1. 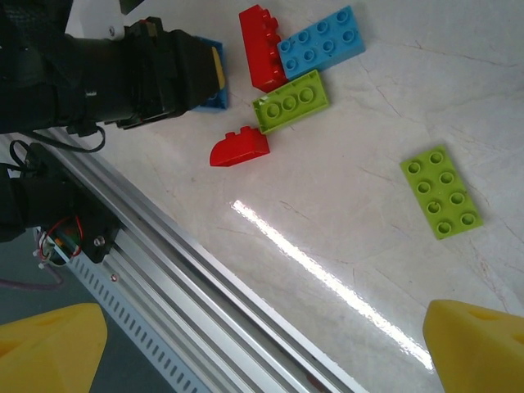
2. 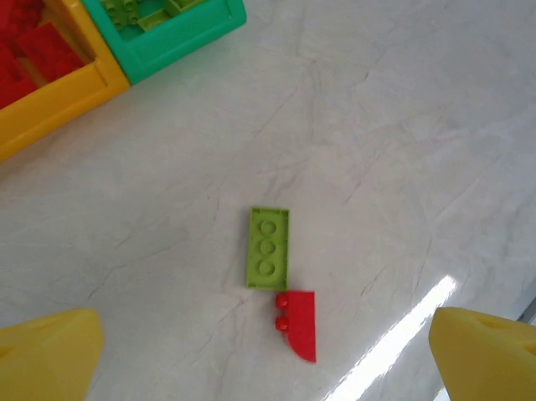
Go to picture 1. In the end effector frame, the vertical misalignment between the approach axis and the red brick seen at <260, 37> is 7.5 cm up.
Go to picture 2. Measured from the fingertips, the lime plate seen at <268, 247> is 16.6 cm away.
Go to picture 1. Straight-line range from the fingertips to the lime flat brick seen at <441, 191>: 19.5 cm.
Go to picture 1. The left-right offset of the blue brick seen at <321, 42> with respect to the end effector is 4.7 cm to the right.
